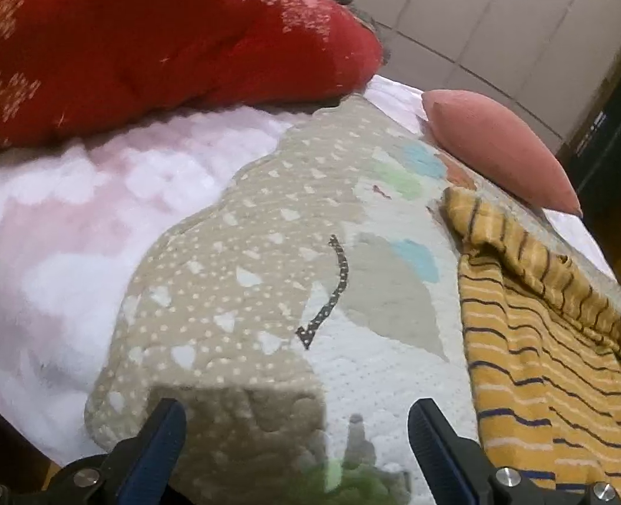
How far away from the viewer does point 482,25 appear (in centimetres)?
161.1

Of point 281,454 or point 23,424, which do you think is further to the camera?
point 23,424

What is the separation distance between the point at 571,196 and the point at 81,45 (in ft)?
2.769

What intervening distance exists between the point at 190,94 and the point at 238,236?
225 millimetres

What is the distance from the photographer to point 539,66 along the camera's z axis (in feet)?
5.295

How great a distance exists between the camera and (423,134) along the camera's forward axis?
30.94 inches

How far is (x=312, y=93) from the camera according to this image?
499 mm

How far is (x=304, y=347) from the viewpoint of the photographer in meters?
0.188

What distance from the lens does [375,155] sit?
48.3cm

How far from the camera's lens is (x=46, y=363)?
161 millimetres

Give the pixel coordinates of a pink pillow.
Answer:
(496, 147)

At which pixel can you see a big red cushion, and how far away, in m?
(96, 29), 0.201 m

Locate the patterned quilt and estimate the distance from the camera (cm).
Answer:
[243, 294], 20.0 cm

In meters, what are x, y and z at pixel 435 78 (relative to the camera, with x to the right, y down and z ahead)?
(0.737, -1.056, 1.889)

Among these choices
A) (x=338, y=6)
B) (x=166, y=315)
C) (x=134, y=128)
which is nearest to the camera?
(x=166, y=315)

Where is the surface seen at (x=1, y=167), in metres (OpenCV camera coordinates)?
(-0.226, -0.075, 0.191)

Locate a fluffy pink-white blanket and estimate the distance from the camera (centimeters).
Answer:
(37, 241), 17.3 centimeters

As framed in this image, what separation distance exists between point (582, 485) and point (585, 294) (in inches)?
10.63

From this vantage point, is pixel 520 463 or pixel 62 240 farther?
pixel 62 240

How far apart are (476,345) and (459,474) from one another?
192 mm

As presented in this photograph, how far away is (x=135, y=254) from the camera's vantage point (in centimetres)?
19.2
